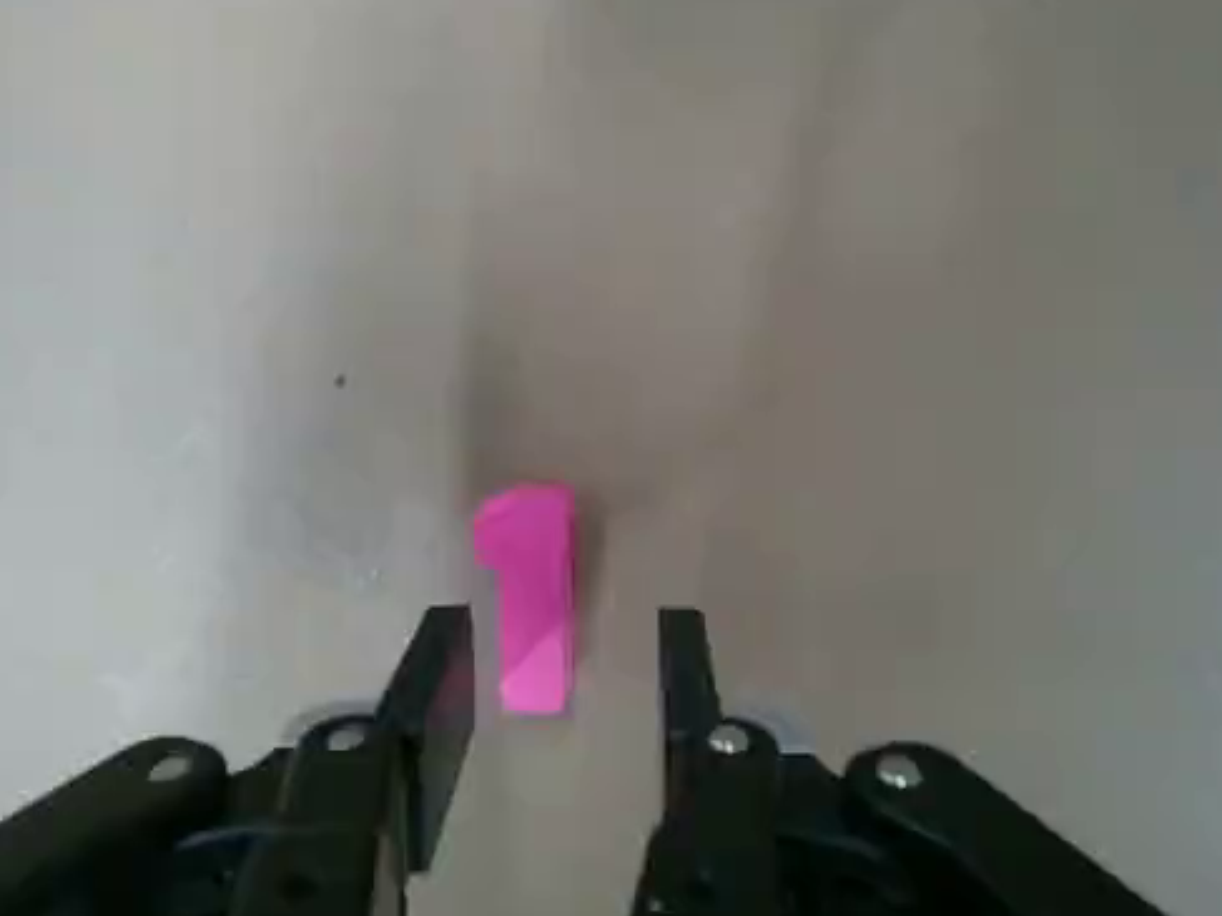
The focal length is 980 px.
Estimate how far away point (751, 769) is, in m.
0.102
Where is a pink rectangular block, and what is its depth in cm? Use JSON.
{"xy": [528, 523], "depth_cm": 16.7}
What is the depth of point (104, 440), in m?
0.180
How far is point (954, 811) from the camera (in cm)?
9.4
